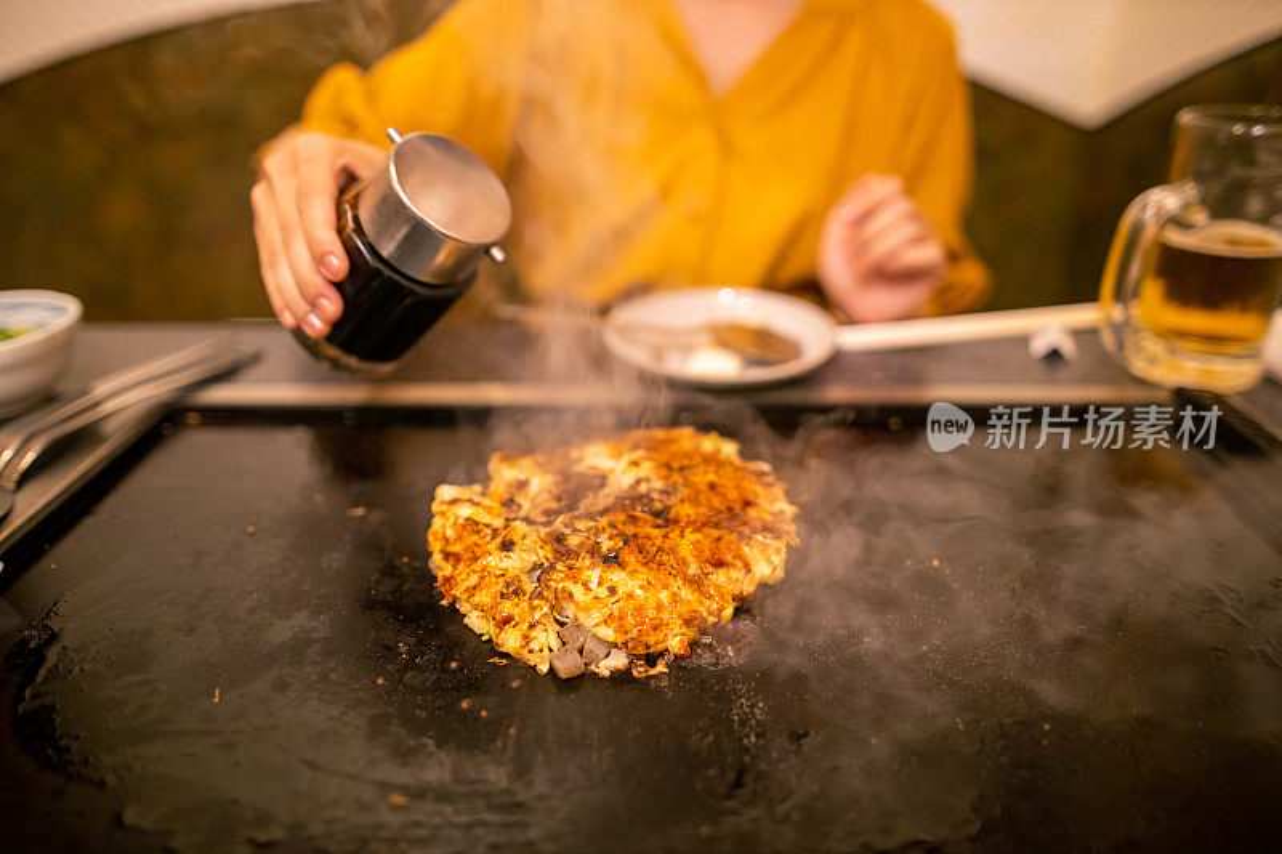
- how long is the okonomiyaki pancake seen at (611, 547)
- roughly 6.9 inches
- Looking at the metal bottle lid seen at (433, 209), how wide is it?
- roughly 2.9 inches
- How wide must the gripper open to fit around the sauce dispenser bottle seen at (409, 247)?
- roughly 2.9 inches
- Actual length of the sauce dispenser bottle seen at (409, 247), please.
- roughly 4.9 inches
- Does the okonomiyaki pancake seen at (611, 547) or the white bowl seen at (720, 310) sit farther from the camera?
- the white bowl
